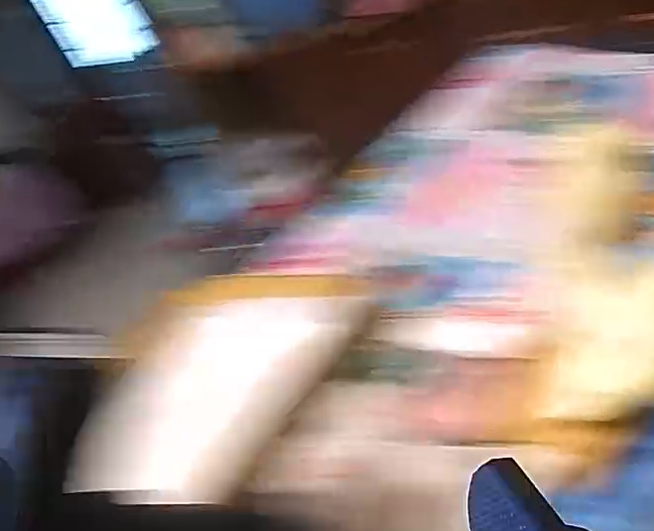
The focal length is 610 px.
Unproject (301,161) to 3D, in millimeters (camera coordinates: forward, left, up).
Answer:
(2214, 90, 380)

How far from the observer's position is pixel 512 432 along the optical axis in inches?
10.67

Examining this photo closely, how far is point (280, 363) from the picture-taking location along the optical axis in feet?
1.332

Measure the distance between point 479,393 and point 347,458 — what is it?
0.087m

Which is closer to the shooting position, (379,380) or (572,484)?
(572,484)

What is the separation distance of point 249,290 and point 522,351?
0.825 ft

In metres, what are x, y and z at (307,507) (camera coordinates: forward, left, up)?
(0.311, 0.008, -0.129)

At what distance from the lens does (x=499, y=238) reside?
17.20 inches

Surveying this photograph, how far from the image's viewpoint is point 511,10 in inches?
54.95

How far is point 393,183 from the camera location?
23.73 inches

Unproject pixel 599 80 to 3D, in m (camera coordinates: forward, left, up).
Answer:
(0.550, -0.277, 0.183)

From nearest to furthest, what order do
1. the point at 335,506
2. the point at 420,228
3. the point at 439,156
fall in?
the point at 335,506
the point at 420,228
the point at 439,156

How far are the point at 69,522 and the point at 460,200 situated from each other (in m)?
0.431

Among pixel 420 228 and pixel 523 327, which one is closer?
pixel 523 327

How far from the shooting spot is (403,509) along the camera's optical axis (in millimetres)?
283

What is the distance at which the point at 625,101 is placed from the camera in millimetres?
503

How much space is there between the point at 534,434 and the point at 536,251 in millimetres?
171

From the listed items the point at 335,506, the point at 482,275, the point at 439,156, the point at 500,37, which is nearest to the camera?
the point at 335,506

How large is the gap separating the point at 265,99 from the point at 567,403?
228.6cm

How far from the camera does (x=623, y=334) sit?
0.809ft

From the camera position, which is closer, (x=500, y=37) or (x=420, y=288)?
(x=420, y=288)

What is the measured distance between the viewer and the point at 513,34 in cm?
144.9

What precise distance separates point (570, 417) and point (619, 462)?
31mm
